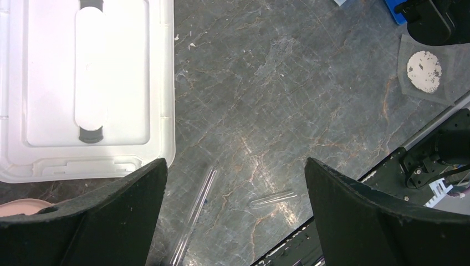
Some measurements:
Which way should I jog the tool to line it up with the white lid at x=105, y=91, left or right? left
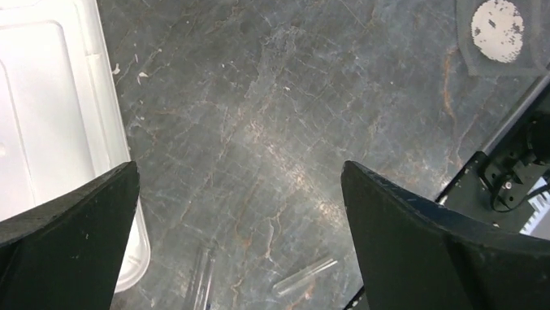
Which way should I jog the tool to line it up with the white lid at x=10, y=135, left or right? left
